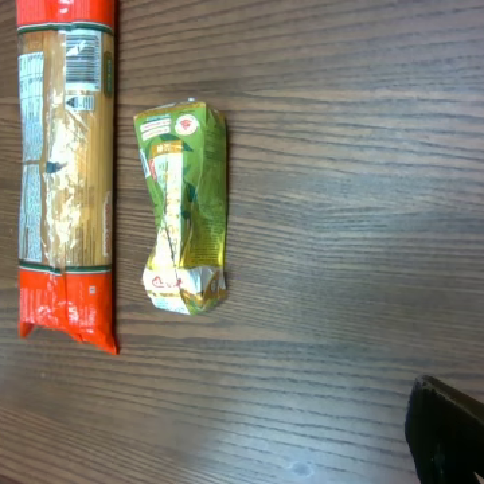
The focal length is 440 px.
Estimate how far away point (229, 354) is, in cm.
32.0
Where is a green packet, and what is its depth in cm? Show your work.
Pixel: (180, 129)
Opposite edges: (179, 104), (190, 314)
Apparent size = √((190 - 179)² + (314 - 104)²) = 210 px
Actual size ≈ 13.7 cm
Depth = focal length · actual size / apparent size = 440 · 13.7 / 210 = 28.7 cm
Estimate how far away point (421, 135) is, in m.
0.26
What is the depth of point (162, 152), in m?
0.28
